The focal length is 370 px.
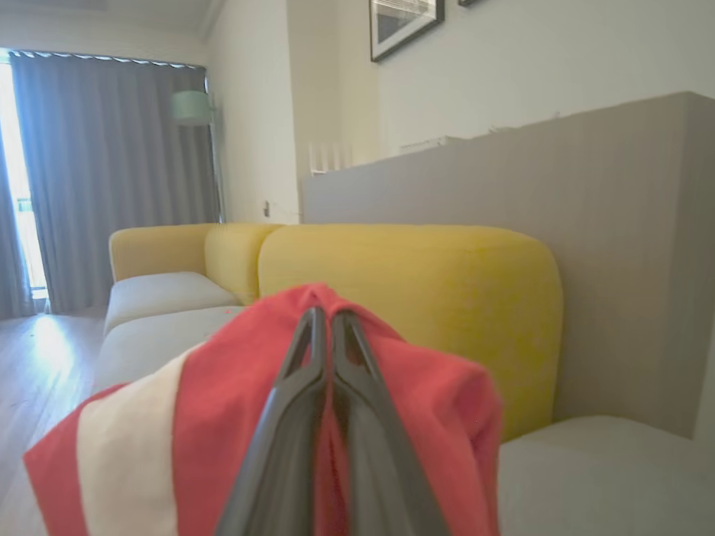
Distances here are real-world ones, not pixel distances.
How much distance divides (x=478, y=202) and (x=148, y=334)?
3.440 feet

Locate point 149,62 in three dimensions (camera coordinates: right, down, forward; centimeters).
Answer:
(-183.6, -182.8, 319.0)

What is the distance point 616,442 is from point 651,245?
0.336 metres

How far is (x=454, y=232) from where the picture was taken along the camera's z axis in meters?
0.759

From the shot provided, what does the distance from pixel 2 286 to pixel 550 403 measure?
374.1 centimetres

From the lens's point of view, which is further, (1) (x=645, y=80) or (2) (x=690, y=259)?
(1) (x=645, y=80)

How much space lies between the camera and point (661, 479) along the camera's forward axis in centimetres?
47.2

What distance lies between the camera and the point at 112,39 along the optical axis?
9.784ft

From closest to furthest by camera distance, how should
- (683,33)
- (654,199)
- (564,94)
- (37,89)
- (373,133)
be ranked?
(654,199) → (683,33) → (564,94) → (373,133) → (37,89)

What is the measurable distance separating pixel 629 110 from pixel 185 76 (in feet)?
12.082

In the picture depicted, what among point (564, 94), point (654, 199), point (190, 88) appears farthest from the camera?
point (190, 88)

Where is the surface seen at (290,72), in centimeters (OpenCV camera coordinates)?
(-32.5, -95.0, 182.3)

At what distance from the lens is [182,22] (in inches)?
123.18

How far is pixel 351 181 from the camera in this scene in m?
1.490

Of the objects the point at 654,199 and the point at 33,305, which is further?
the point at 33,305

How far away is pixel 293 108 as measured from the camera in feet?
6.031

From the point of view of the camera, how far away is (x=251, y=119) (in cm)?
242.0

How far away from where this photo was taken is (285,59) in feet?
6.127

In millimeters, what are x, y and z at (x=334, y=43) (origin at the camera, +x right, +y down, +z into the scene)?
(-120, -1139, 1929)

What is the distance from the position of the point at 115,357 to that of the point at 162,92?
311.1 centimetres

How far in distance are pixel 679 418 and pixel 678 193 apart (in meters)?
0.443

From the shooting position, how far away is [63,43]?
2.794 meters

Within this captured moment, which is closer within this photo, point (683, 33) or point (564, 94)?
point (683, 33)
